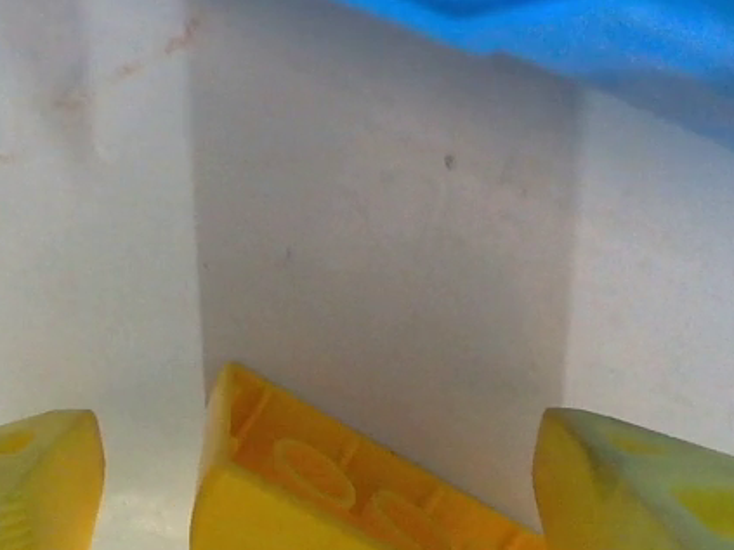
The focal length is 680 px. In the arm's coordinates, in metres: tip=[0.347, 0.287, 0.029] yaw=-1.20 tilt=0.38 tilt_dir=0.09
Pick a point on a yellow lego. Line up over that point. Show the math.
Yellow lego: at (316, 523)
Spot straight below the gripper: (320, 445)
Offset right in the image ≈ -0.002 m
Offset up in the image ≈ -0.002 m
Image right, in the arm's axes = (cos(yaw), sin(yaw)) = (cos(-1.20), sin(-1.20)) = (0.362, -0.932)
Image up, in the arm's axes = (-sin(yaw), cos(yaw)) = (0.932, 0.362)
Move = offset right × image right + offset up × image up = -0.002 × (0.362, -0.932) + (-0.002) × (0.932, 0.362) = (-0.003, 0.001) m
New position = tip + move = (0.347, 0.287) + (-0.003, 0.001) = (0.344, 0.288) m
Distance to move = √((-0.003)² + 0.001²) = 0.003 m
Lined up before moving (within 0.02 m)? 0.003 < 0.02, so yes
